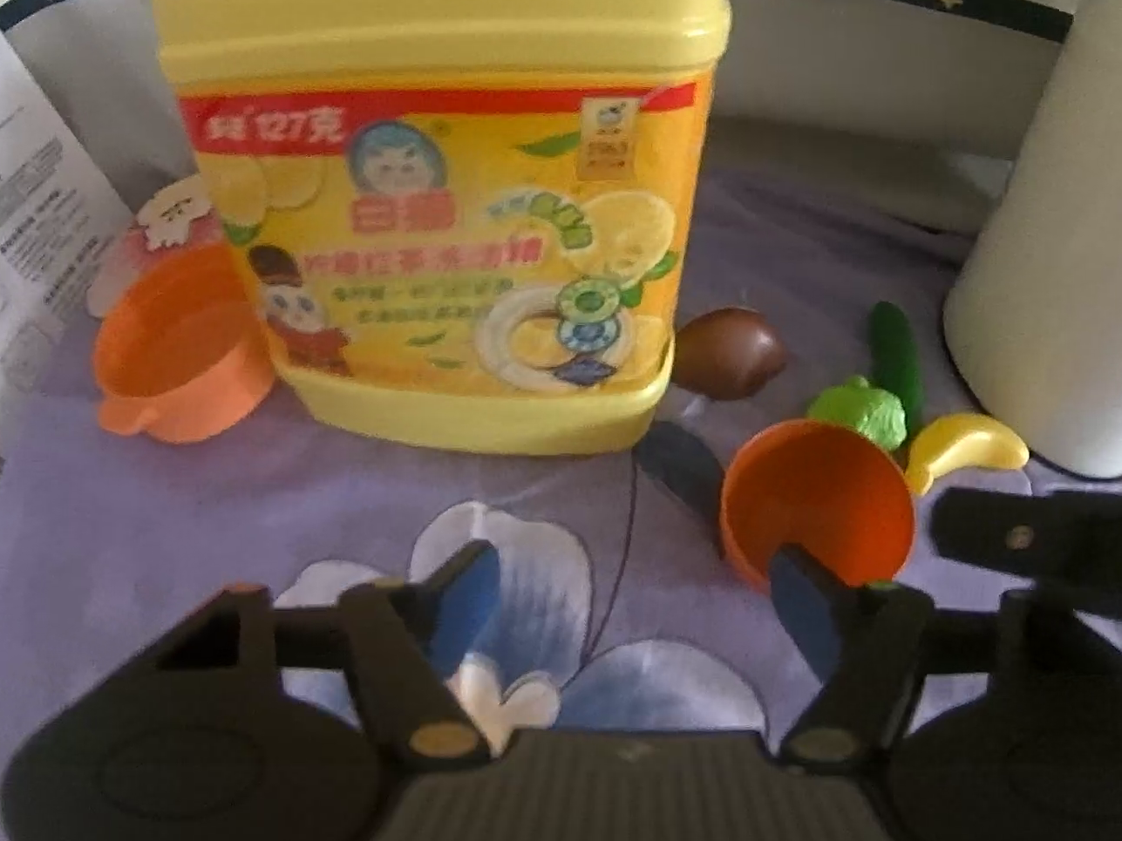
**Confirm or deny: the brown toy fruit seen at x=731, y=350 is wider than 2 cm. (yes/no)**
Yes.

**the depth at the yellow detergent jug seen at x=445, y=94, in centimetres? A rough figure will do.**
13 cm.

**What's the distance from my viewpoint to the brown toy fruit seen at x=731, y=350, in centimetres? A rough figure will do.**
26 cm.

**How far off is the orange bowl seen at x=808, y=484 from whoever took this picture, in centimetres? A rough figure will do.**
22 cm.

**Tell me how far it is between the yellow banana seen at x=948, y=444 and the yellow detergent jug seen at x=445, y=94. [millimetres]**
220 mm.

